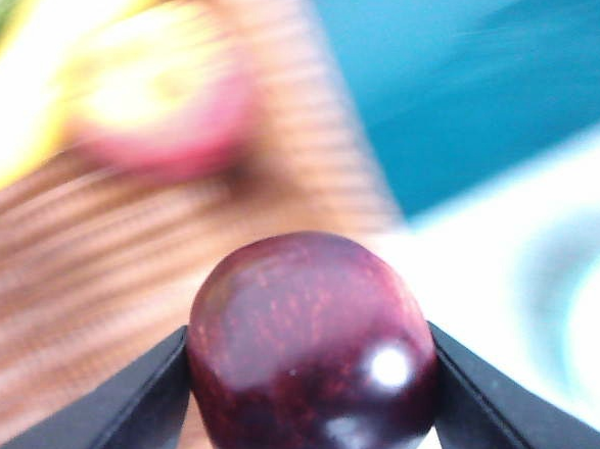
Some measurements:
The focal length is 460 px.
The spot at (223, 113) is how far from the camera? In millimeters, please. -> 211 millimeters
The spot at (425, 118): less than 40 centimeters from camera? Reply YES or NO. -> YES
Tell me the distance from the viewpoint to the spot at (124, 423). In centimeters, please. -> 8.3 centimeters
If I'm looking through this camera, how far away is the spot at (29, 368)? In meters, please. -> 0.232 meters
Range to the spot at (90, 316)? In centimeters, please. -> 24.1 centimeters
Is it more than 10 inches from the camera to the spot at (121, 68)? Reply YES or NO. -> NO
